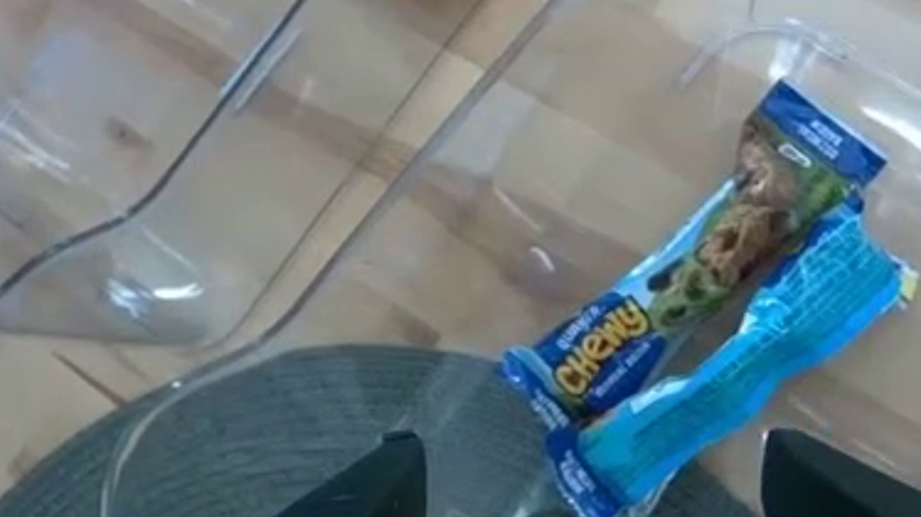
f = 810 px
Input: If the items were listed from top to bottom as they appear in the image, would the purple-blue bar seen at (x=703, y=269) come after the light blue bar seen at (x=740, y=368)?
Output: No
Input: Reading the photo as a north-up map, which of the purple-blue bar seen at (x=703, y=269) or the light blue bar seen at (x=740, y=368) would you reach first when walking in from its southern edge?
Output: The light blue bar
